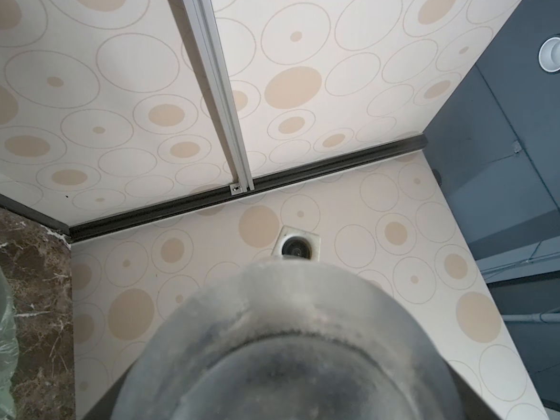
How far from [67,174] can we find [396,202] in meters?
0.776

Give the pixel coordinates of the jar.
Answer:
(287, 367)

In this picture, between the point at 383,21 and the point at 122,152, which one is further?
the point at 122,152

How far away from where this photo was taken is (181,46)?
0.431 metres

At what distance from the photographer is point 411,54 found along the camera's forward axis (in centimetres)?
57.2

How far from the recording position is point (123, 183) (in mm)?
712

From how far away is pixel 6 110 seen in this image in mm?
459

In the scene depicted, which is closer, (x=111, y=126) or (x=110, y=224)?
(x=111, y=126)

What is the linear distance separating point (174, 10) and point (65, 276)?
0.596 metres

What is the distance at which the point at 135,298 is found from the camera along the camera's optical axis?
0.785m

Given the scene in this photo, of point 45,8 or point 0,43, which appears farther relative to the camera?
point 0,43

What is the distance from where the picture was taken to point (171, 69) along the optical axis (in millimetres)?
466

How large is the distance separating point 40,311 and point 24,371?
0.098 metres

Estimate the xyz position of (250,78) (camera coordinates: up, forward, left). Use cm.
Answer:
(20.6, 51.9, 4.9)

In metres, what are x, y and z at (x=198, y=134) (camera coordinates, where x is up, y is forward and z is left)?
(0.142, 0.628, 0.161)

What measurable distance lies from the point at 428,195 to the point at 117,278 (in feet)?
2.738

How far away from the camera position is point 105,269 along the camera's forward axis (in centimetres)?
80.1

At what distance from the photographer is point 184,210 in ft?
2.758
